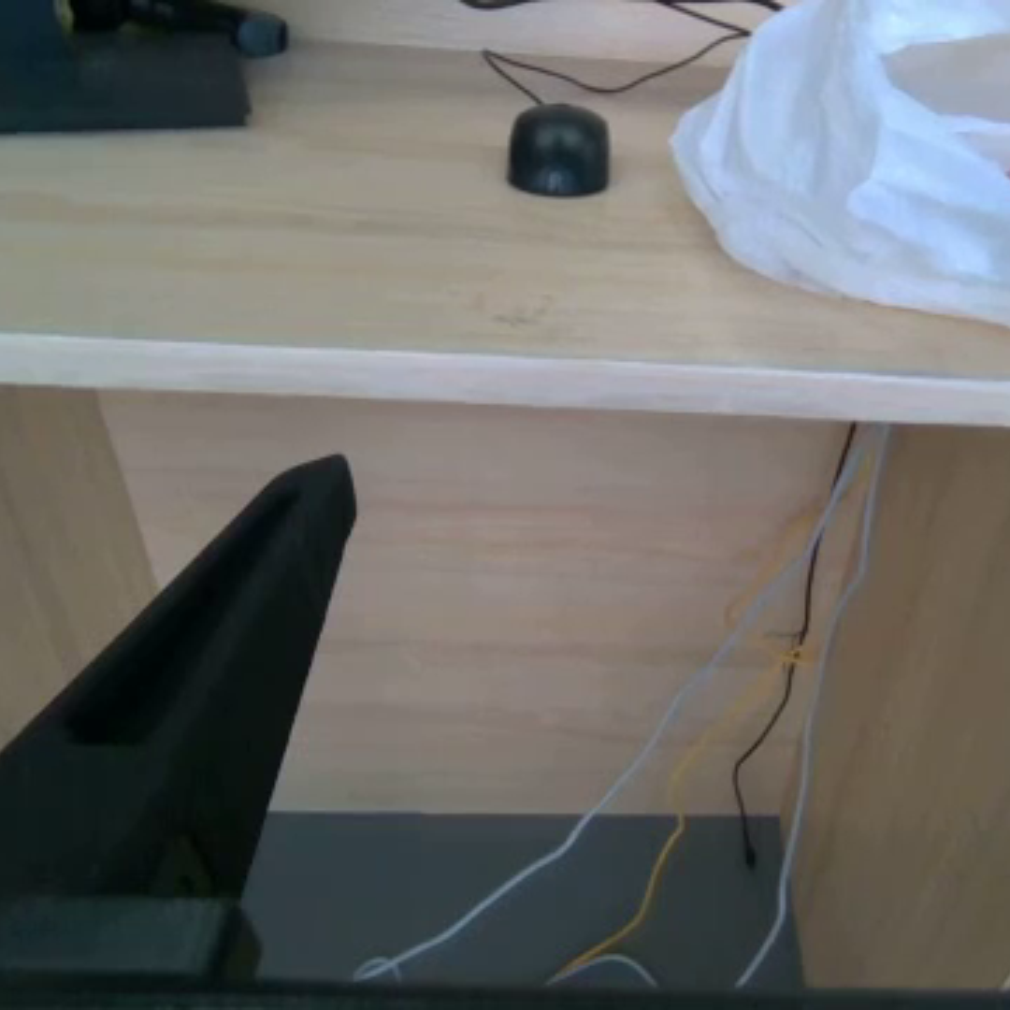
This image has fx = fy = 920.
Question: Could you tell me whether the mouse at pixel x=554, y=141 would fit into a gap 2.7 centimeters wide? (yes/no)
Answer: no

